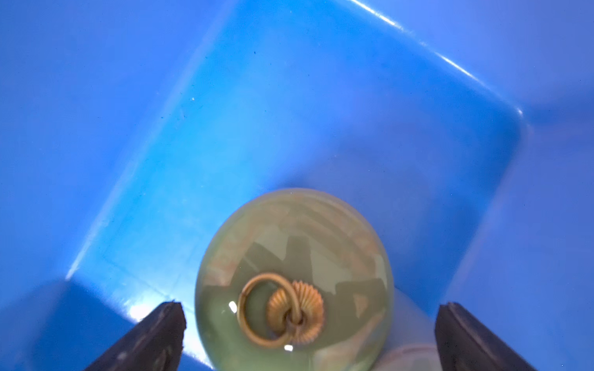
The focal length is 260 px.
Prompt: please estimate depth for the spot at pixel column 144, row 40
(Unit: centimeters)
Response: 16.1 cm.

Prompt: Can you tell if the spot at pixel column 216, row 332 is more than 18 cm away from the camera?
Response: No.

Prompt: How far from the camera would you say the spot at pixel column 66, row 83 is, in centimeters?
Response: 13.9 cm.

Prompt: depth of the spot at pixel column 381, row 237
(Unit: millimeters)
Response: 190 mm.

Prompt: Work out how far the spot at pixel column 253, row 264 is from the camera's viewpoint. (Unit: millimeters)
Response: 98 mm.

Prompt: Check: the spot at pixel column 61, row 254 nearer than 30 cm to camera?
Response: Yes.

